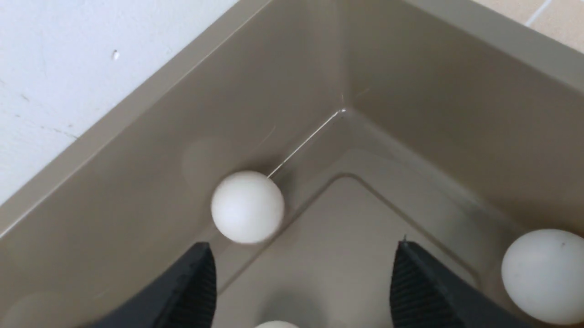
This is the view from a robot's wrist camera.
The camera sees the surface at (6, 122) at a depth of 16.2 centimetres.
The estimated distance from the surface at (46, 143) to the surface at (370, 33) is 16.0 centimetres.
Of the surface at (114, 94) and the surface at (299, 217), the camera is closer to the surface at (114, 94).
